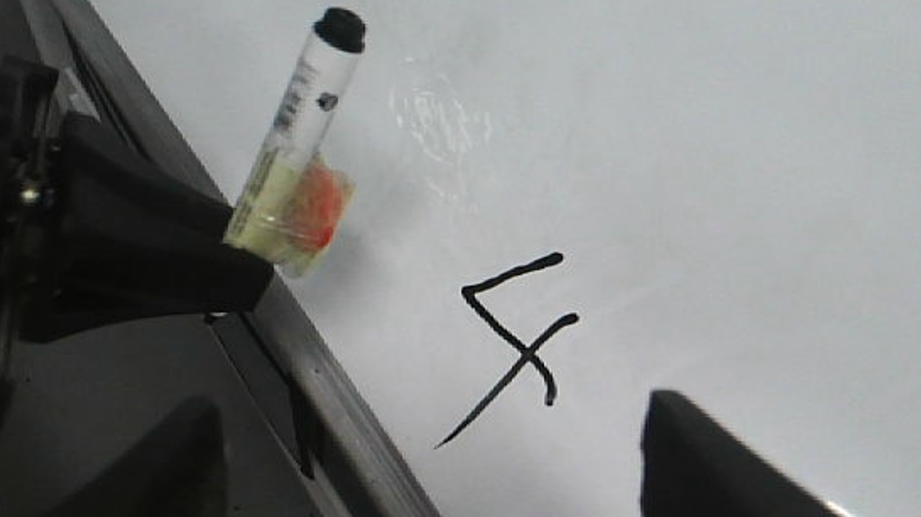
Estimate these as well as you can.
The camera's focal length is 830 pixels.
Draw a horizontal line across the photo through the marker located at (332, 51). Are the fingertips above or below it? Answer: Below.
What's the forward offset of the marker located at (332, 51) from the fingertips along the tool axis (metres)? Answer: 0.135 meters.
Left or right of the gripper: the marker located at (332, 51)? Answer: Left.
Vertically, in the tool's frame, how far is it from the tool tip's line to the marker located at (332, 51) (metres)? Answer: Up: 0.036 meters.
